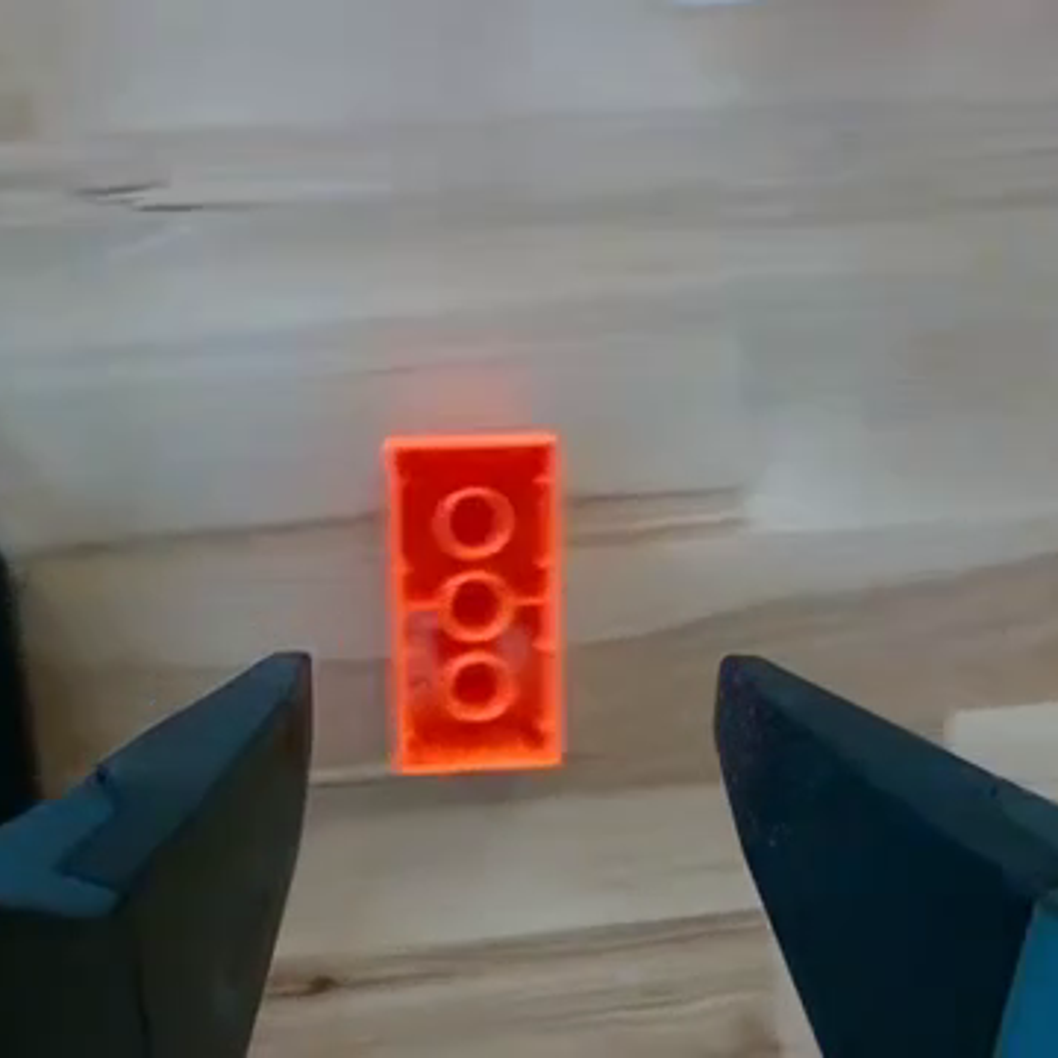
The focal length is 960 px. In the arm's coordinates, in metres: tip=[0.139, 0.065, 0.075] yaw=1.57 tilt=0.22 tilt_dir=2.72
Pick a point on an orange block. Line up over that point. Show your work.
Orange block: at (474, 527)
Where the gripper would land: (465, 582)
Offset right in the image ~ 0.002 m
Offset up in the image ~ 0.010 m
Image right, in the arm's axes = (cos(yaw), sin(yaw)) = (cos(1.57), sin(1.57)) = (0.001, 1.000)
Image up, in the arm's axes = (-sin(yaw), cos(yaw)) = (-1.000, 0.001)
Move = offset right * image right + offset up * image up = 0.002 * (0.001, 1.000) + 0.010 * (-1.000, 0.001) = (-0.010, 0.002) m
Goal = tip + move = (0.139, 0.065) + (-0.010, 0.002) = (0.129, 0.067) m
Distance to move = sqrt((-0.010)**2 + 0.002**2) = 0.010 m
Already lined up (within 0.02 m)? 0.010 < 0.02, so yes
